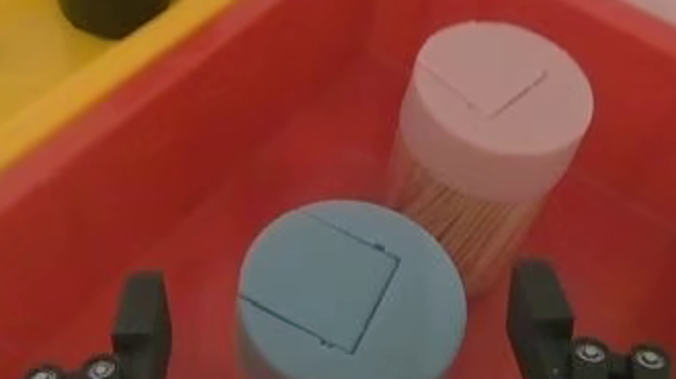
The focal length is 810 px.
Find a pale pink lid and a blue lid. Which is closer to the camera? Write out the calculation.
Pale pink lid: at (496, 103), depth: about 20.9 cm
Blue lid: at (351, 293), depth: about 16.6 cm
Compare the depths: 16.6 < 20.9
Closer to the camera: blue lid
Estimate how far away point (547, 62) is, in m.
0.220
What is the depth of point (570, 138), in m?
0.205
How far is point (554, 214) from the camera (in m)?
0.290
